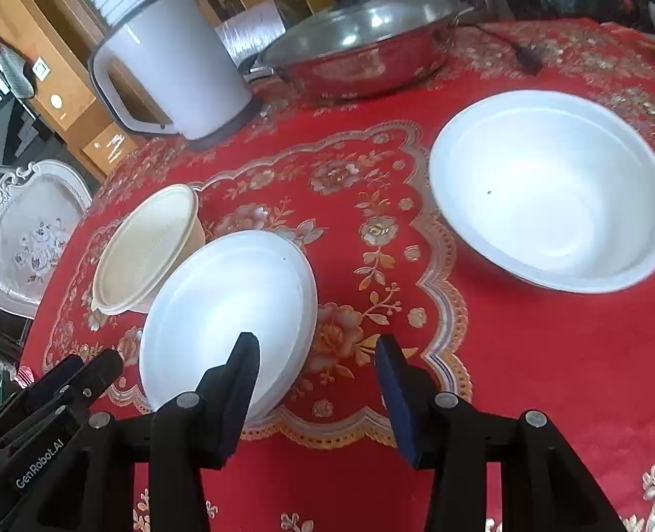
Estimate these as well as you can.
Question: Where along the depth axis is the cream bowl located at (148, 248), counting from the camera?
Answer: 31.0 cm.

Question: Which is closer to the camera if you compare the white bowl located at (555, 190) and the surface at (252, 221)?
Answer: The white bowl located at (555, 190).

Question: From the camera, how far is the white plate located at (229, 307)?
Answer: 21.5 cm.

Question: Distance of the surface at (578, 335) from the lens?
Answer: 12.9 cm.

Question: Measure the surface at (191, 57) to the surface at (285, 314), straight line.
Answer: 36.2 cm.

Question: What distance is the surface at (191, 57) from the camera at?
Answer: 31.8 cm.

